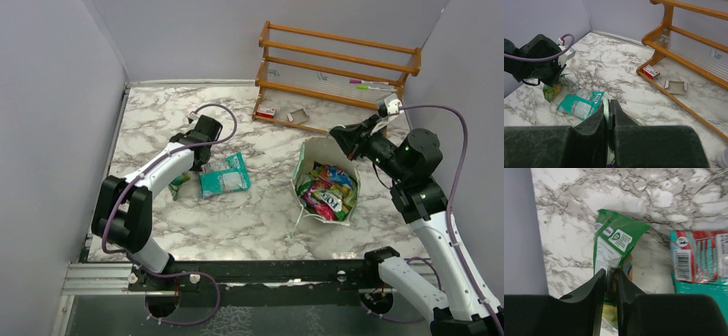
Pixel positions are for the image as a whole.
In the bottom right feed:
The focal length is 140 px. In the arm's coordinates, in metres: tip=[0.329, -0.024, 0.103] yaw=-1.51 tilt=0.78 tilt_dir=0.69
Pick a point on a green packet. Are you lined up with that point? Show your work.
Green packet: at (609, 243)
Spot straight below the gripper: (639, 252)
Gap right in the picture ≈ -0.005 m
Gap up in the picture ≈ 0.029 m
Picture right, in the arm's axes = (cos(yaw), sin(yaw)) = (cos(-1.51), sin(-1.51)) = (0.061, -0.998)
Picture up, in the arm's axes = (-sin(yaw), cos(yaw)) = (0.998, 0.061)
Move = gap right × picture right + gap up × picture up = -0.005 × (0.061, -0.998) + 0.029 × (0.998, 0.061) = (0.029, 0.007) m
New position = tip + move = (0.329, -0.024) + (0.029, 0.007) = (0.358, -0.017) m
Distance to move = √(0.029² + 0.007²) = 0.030 m
Lined up (within 0.02 m)? 0.030 ≥ 0.02, so no
